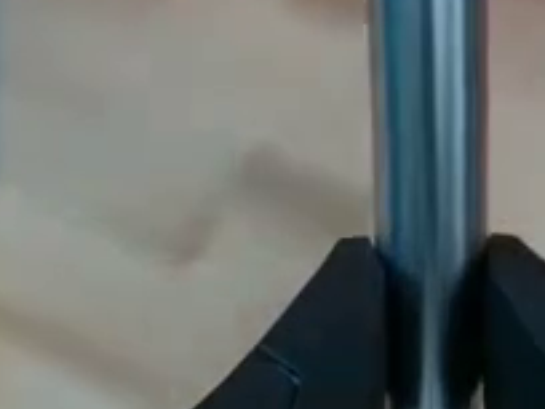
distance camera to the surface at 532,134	262mm
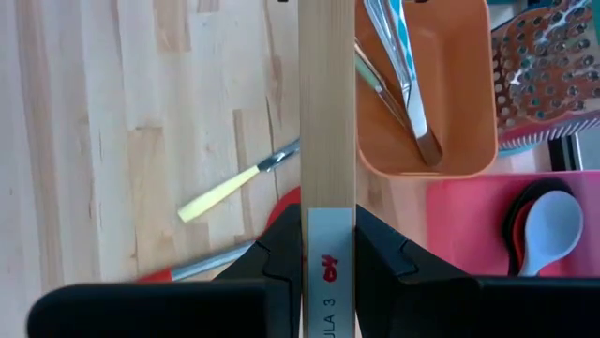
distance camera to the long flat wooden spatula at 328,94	87mm
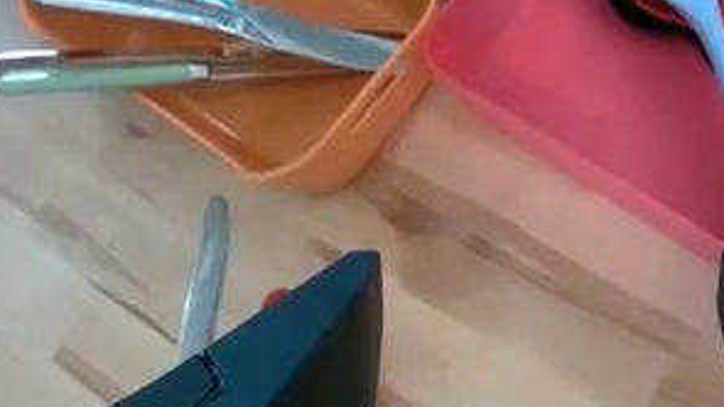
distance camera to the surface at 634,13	404mm
